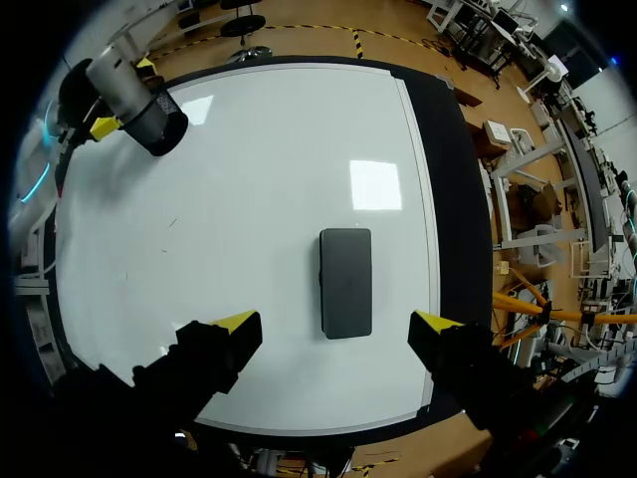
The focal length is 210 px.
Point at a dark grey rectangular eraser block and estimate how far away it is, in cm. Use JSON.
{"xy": [345, 248], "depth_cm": 19.2}
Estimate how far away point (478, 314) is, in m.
0.251
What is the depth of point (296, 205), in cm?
23.6
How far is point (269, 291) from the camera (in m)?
0.222
